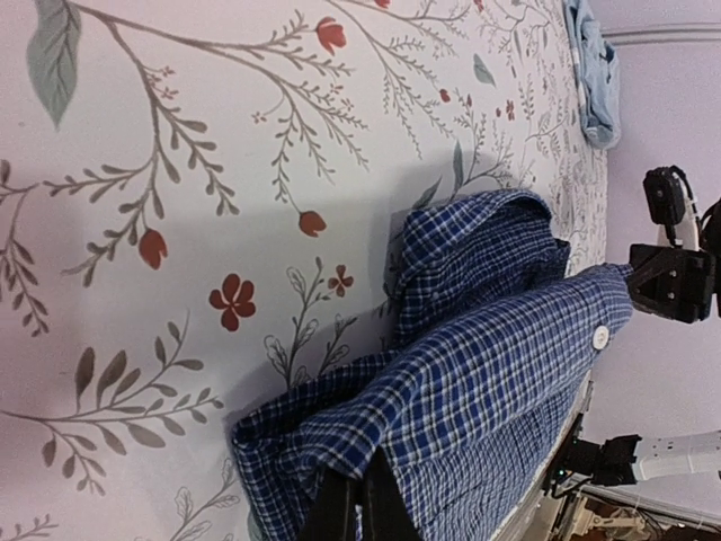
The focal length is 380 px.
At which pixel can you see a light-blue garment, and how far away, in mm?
(594, 68), 403 mm

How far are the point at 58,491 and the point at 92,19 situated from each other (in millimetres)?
133

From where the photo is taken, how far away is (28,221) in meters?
0.07

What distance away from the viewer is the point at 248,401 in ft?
0.40

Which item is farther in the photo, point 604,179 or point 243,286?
point 604,179

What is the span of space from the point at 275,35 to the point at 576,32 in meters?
0.47

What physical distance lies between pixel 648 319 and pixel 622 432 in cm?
27.4

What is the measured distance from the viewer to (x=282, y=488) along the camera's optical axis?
0.12 metres

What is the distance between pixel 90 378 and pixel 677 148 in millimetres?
846

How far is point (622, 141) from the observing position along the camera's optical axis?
594mm

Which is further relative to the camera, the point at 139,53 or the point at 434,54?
the point at 434,54

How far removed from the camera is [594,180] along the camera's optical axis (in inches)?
19.53

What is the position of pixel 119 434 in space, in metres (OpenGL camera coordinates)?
(-0.069, -0.050, -0.090)

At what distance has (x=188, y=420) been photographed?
0.11m

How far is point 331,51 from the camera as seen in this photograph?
132 millimetres

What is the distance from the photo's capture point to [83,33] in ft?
0.23

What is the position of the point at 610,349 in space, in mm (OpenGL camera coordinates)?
(546, -183, -694)

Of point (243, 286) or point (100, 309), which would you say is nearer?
point (100, 309)
